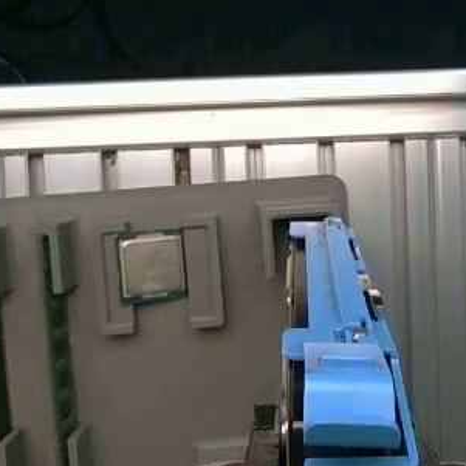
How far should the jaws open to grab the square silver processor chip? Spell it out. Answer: three centimetres
